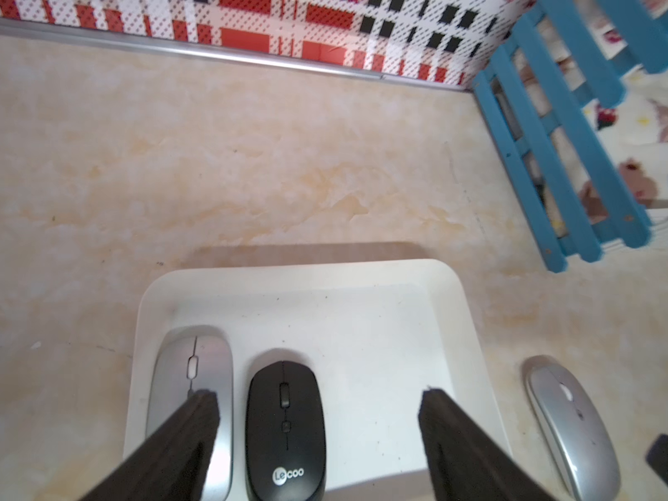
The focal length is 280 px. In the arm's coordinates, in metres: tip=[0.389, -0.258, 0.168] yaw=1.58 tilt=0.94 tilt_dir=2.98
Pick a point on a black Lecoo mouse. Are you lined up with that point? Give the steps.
Black Lecoo mouse: pixel (284, 433)
Spot straight below the gripper: (276, 399)
Error right in the picture ≈ 0.006 m
Error up in the picture ≈ -0.020 m
Picture right, in the arm's axes = (cos(yaw), sin(yaw)) = (cos(1.58), sin(1.58)) = (-0.009, 1.000)
Picture up, in the arm's axes = (-sin(yaw), cos(yaw)) = (-1.000, -0.009)
Move = error right × picture right + error up × picture up = 0.006 × (-0.009, 1.000) + (-0.020) × (-1.000, -0.009) = (0.020, 0.006) m
Goal = tip + move = (0.389, -0.258) + (0.020, 0.006) = (0.409, -0.252) m
Distance to move = √(0.020² + 0.006²) = 0.021 m
Lined up (within 0.02 m)? 0.021 ≥ 0.02, so no
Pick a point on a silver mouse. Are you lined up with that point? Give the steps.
Silver mouse: pixel (193, 368)
Spot straight below the gripper: (276, 399)
Error right in the picture ≈ -0.062 m
Error up in the picture ≈ 0.020 m
Picture right, in the arm's axes = (cos(yaw), sin(yaw)) = (cos(1.58), sin(1.58)) = (-0.009, 1.000)
Picture up, in the arm's axes = (-sin(yaw), cos(yaw)) = (-1.000, -0.009)
Move = error right × picture right + error up × picture up = -0.062 × (-0.009, 1.000) + 0.020 × (-1.000, -0.009) = (-0.019, -0.062) m
Goal = tip + move = (0.389, -0.258) + (-0.019, -0.062) = (0.370, -0.320) m
Distance to move = √((-0.019)² + (-0.062)²) = 0.065 m
Lined up (within 0.02 m)? 0.065 ≥ 0.02, so no
